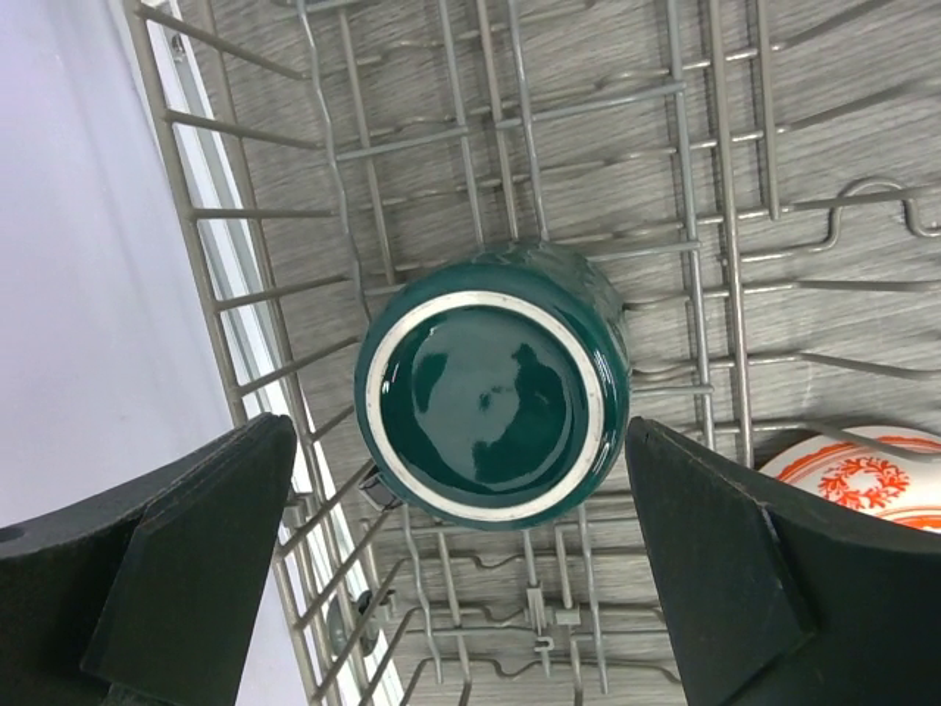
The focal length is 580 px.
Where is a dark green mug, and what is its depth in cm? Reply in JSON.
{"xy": [494, 368], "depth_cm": 16.3}
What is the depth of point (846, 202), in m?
0.21
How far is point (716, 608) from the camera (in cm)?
9.7
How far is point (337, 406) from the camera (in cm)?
27.9
